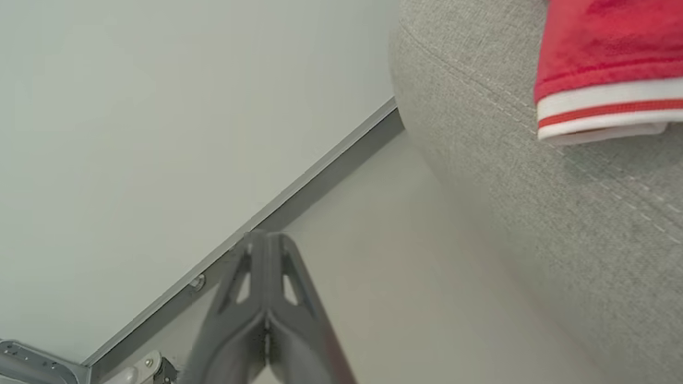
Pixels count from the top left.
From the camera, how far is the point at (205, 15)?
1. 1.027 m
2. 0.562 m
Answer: 2
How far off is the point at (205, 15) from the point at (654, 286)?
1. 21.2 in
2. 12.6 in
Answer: 1
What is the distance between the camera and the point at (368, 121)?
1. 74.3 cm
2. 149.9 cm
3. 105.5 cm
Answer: 1
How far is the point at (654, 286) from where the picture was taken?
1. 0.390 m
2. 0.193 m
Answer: 2
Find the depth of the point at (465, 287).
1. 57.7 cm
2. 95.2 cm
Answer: 1
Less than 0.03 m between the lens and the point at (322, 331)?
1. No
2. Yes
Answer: 1
